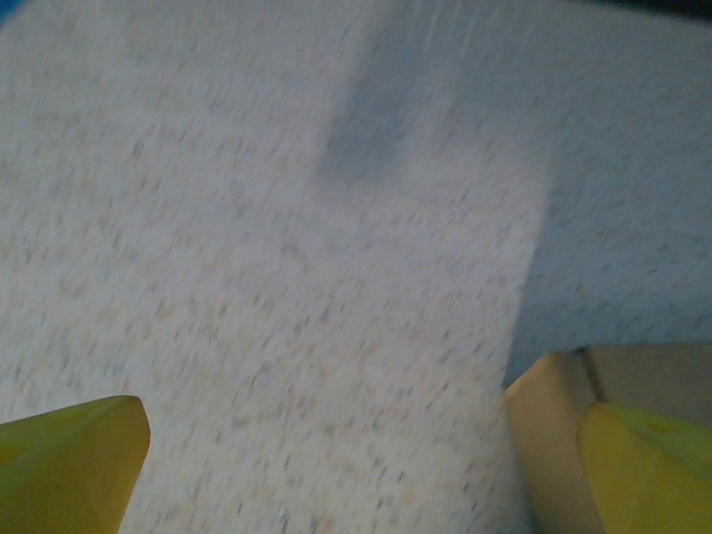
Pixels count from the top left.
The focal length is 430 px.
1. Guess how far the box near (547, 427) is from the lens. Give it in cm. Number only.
14.1
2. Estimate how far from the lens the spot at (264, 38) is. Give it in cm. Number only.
29.8
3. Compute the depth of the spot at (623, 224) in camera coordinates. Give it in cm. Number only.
23.7
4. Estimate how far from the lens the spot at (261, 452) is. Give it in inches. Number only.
6.1
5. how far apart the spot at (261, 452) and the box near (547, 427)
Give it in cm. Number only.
9.8
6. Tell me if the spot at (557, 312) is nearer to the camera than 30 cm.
Yes
